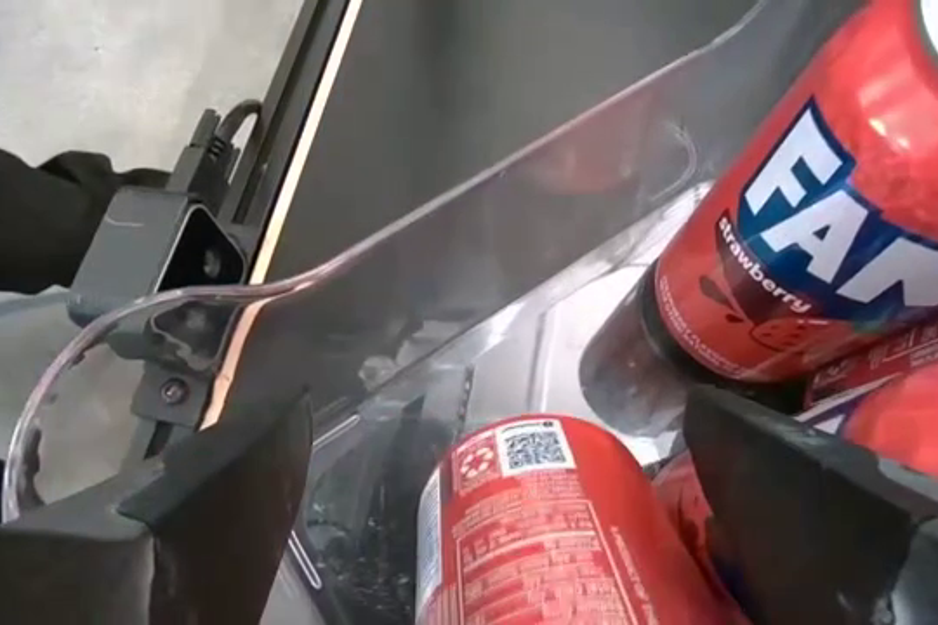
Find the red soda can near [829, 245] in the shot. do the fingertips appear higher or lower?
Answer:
Lower.
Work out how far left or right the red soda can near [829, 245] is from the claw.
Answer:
Right by 2.9 in.
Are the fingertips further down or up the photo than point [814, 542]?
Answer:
Up.
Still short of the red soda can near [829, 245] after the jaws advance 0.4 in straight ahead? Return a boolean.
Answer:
True
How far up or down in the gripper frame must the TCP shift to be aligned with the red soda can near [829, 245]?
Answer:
Up by 1.1 in.
